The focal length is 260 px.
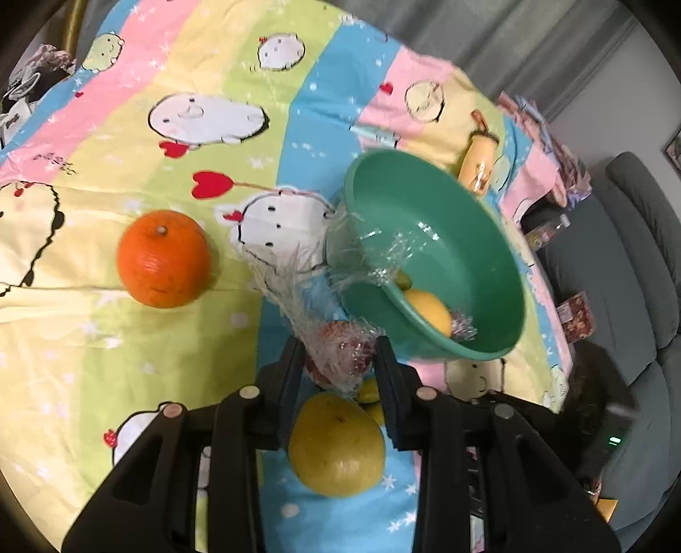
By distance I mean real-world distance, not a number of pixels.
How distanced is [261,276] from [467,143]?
52.0 cm

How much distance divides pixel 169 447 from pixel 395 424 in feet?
0.225

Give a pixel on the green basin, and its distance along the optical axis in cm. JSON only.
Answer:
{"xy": [481, 221], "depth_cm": 26.6}

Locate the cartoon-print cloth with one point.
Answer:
(127, 382)

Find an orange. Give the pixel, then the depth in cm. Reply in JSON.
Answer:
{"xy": [164, 258], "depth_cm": 11.9}

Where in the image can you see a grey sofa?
(617, 276)

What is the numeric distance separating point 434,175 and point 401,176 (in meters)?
0.041

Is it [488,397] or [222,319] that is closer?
[222,319]

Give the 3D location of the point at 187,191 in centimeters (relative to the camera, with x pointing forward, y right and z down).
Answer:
(19.3, -13.6, -7.7)

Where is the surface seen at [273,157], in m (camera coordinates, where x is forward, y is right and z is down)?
(0.265, -0.078, -0.136)

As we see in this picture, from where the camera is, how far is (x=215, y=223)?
19.2 centimetres

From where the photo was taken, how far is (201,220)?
0.613 feet

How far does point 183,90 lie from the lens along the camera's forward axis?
0.868 ft

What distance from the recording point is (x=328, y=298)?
20.5cm

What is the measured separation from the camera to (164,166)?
0.191m

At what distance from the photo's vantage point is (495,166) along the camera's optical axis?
51.6 centimetres

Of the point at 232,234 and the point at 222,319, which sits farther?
the point at 232,234

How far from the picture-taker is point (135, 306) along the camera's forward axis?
13.1cm

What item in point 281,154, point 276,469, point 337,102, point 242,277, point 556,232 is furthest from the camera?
point 556,232

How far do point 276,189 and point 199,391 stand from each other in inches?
7.57

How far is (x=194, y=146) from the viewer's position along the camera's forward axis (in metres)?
0.222
